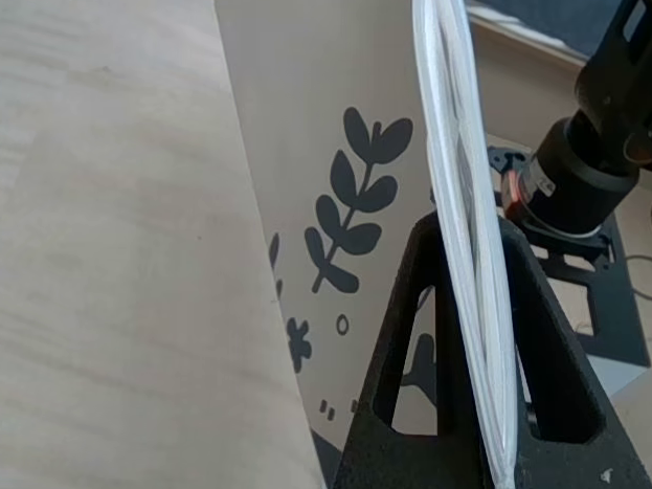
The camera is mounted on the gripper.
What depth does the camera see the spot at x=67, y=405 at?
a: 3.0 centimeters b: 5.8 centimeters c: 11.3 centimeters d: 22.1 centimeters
d

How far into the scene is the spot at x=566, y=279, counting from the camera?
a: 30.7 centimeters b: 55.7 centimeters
b

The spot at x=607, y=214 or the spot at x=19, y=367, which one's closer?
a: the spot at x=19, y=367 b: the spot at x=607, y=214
a

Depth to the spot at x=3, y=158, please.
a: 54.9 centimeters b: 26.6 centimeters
b

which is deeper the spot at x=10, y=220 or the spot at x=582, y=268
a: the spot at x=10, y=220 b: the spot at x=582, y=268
b

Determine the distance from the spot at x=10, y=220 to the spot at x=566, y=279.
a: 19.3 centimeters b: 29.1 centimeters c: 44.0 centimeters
c

